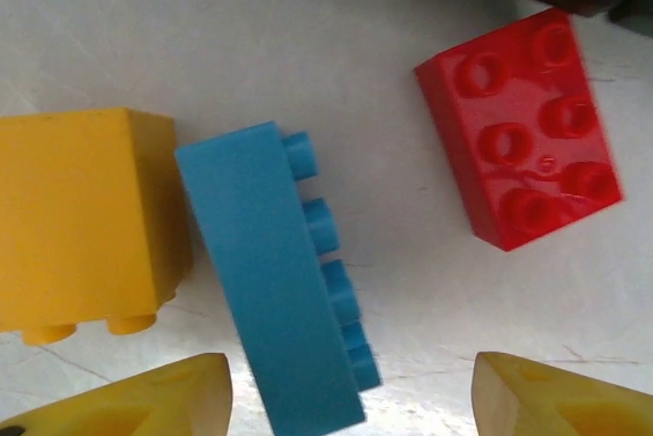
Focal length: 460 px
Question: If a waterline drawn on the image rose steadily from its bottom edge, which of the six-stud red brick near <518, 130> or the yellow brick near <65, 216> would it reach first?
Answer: the yellow brick

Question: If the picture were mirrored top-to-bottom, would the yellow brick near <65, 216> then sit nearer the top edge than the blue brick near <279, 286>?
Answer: no

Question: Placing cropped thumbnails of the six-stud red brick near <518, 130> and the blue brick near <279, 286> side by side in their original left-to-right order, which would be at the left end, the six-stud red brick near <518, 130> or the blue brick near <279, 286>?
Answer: the blue brick

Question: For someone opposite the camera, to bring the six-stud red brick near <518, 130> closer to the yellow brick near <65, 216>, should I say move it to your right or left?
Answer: right

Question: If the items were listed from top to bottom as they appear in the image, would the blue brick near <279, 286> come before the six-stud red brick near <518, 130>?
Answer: no

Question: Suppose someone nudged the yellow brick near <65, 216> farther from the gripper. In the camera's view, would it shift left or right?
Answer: left

